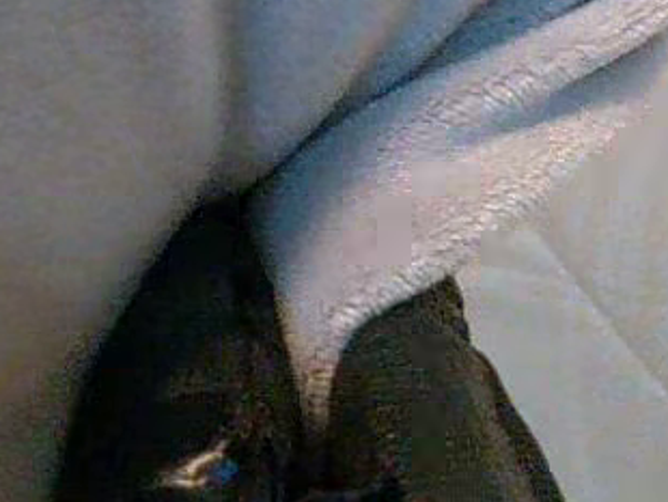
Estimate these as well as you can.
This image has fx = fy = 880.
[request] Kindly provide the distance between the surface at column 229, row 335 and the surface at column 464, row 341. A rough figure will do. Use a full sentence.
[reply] From the surface at column 229, row 335 to the surface at column 464, row 341 it is 19 millimeters.
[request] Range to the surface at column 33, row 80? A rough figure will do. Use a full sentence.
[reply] The camera is separated from the surface at column 33, row 80 by 55 millimeters.
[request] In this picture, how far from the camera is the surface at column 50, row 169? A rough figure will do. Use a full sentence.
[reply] The picture puts the surface at column 50, row 169 at a depth of 58 millimeters.
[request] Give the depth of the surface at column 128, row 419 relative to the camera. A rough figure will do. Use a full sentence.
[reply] Measured from the camera, the surface at column 128, row 419 is 64 millimeters away.
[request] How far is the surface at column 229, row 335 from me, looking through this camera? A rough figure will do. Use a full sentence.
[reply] The distance between the lens and the surface at column 229, row 335 is 66 millimeters.
